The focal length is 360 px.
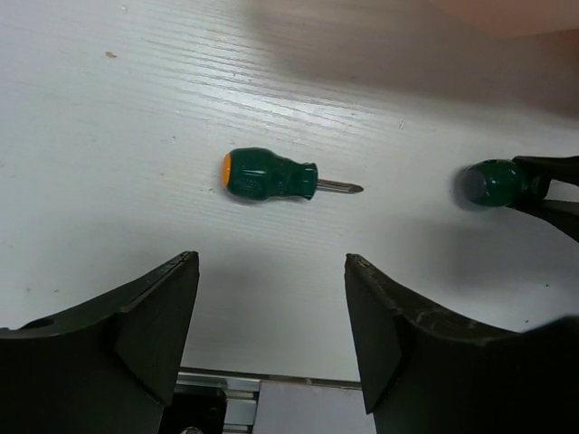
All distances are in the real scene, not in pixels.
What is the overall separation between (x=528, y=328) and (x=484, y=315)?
0.149ft

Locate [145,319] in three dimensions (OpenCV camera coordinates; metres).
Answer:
(-0.037, 0.026, 0.094)

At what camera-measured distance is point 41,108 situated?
222mm

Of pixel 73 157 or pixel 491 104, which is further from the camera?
pixel 491 104

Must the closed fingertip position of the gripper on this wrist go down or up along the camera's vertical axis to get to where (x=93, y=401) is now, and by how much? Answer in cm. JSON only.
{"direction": "down", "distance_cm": 2.0}

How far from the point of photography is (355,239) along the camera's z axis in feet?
0.87

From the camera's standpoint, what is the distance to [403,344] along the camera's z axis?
74 millimetres

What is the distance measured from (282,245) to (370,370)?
15.8 centimetres

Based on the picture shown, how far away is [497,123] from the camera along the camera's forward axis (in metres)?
0.26

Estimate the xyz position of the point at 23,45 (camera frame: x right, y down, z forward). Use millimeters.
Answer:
(-158, -107, 215)

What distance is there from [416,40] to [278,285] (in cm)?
19.9

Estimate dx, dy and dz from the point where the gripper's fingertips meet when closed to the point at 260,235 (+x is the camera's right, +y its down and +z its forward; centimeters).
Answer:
(-1.1, -0.6, 10.5)

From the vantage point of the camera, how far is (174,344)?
4.68 inches

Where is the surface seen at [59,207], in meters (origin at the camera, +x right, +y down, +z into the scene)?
(-0.148, -0.009, 0.234)

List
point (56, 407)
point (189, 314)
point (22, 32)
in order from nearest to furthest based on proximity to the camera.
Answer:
point (56, 407) < point (189, 314) < point (22, 32)

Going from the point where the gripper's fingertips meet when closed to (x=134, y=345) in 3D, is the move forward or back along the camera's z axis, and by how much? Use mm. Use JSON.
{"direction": "back", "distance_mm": 61}

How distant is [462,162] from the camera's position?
0.27m

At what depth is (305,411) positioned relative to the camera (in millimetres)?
282

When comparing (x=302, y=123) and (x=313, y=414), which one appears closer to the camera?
(x=302, y=123)

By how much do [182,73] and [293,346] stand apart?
0.21 meters

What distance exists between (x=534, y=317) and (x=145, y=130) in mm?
342

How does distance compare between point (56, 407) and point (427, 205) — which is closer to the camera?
point (56, 407)

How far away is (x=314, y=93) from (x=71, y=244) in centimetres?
19.4

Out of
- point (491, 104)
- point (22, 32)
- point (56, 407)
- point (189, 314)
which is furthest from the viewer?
point (491, 104)

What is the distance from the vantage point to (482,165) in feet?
0.80

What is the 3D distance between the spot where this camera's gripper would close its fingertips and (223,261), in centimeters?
11.2

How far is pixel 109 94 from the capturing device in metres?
0.23
